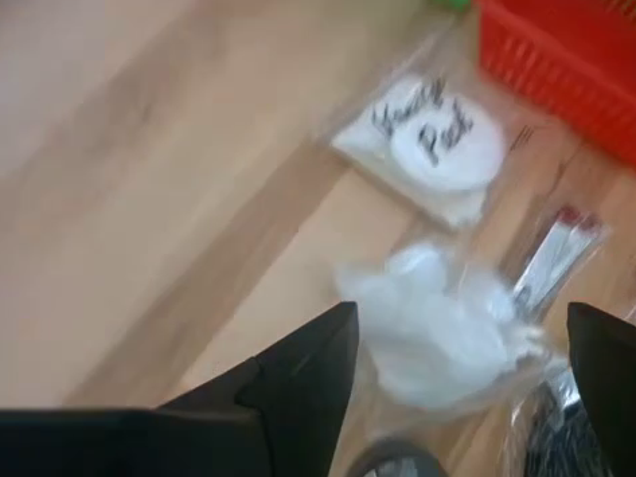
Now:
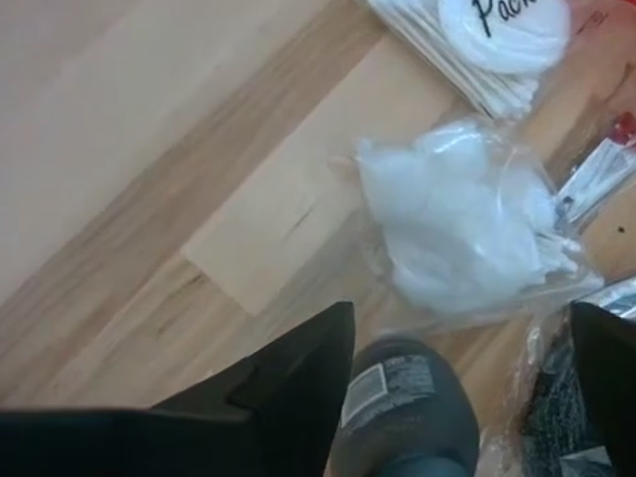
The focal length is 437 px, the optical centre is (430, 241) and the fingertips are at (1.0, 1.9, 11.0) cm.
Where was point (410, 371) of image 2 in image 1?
out of view
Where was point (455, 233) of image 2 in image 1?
[427, 339]
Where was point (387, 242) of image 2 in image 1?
[371, 354]
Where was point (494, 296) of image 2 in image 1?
[472, 387]
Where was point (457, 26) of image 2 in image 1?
[409, 159]
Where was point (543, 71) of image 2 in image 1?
[488, 184]
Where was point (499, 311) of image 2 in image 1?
[479, 400]
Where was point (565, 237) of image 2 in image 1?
[528, 324]
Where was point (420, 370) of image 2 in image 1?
[409, 476]
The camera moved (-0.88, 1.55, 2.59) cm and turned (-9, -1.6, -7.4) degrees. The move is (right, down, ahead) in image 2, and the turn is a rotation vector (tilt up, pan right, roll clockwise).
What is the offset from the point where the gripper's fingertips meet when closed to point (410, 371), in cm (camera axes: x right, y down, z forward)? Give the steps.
Match in image 1: out of view, so can't triangulate
Depth by eye ≈ 12.7 cm
Right of the camera = (x - centre x) · depth / focal length = (410 - 430) · 12.7 / 437 = -0.6 cm
Down from the camera = (y - centre y) · depth / focal length = (371 - 241) · 12.7 / 437 = 3.8 cm
From the fingertips = (right, down, depth) - fingertips = (-0.6, 3.8, 12.7) - (1.0, 1.9, 11.0) = (-1.6, 1.9, 1.7) cm
Between the fingers? no
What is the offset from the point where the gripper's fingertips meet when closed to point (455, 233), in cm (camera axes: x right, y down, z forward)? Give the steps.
Match in image 1: (427, 339)
Lens distortion: small
Without the rotation = (427, 339) rotated by (9, 1.6, 7.4) degrees = (431, 269)
Disparity in y = 269 - 233 = 36 px
Pixels from centre = 269 - 241 = 28 px
Depth = (focal length · move down - pixels from centre · move ahead) / disparity = (437 · 1.55 - 28 · 2.59) / 36 = (677.35 - 72.52) / 36 = 604.83 / 36 = 16.8 cm
Right of the camera = (x - centre x) · depth / focal length = (455 - 430) · 16.8 / 437 = 1.0 cm
Down from the camera = (y - centre y) · depth / focal length = (233 - 241) · 16.8 / 437 = -0.3 cm
From the fingertips = (right, down, depth) - fingertips = (1.0, -0.3, 16.8) - (1.0, 1.9, 11.0) = (0.0, -2.2, 5.8) cm
Between the fingers? no
